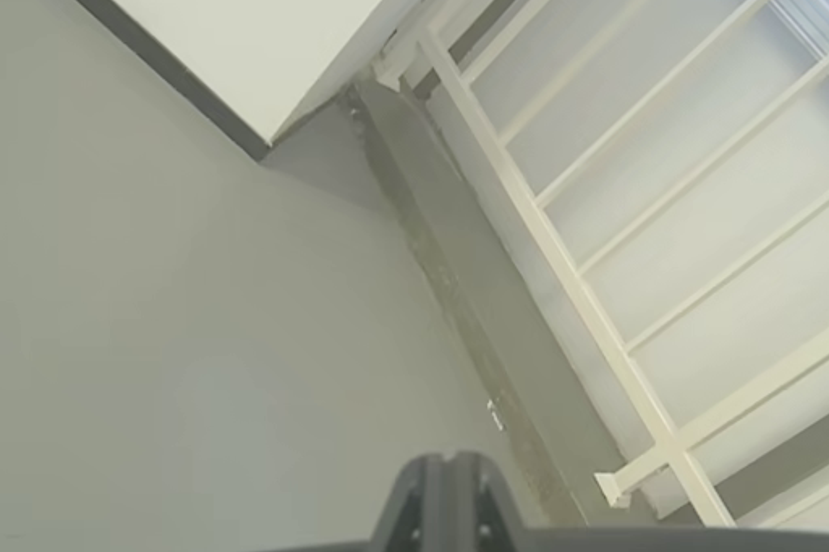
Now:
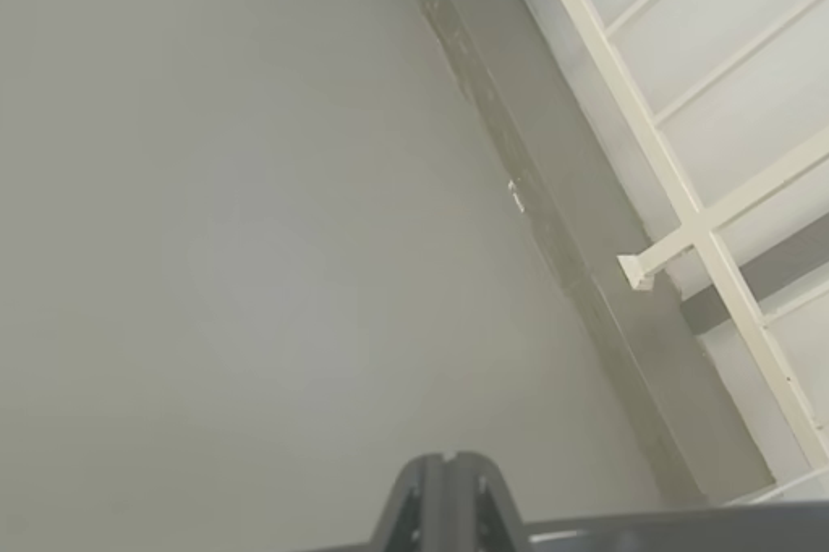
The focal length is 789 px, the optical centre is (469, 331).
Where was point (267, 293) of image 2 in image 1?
[244, 512]
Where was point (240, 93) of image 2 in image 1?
[233, 315]
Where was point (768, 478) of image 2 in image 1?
out of view
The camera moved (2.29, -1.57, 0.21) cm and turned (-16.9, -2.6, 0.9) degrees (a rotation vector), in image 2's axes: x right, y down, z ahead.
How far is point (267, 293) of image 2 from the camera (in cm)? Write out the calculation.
Match in image 1: (244, 512)
Lens distortion: small
With the camera's turn undone = (244, 512) rotated by (16.9, 2.6, -0.9) degrees = (288, 278)
Shift in x = 288 - 267 = 21 px
Pixels from centre = 288 - 469 = -181 px
Depth = (focal length × move right - pixels from centre × move ahead) / shift = (789 × 2.29 - (-181) × 0.21) / 21 = (1806.81 - (-38.01)) / 21 = 1844.82 / 21 = 87.8 cm
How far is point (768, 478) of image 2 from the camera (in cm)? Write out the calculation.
Match in image 1: out of view, so can't triangulate
Depth by eye ≈ 112.0 cm
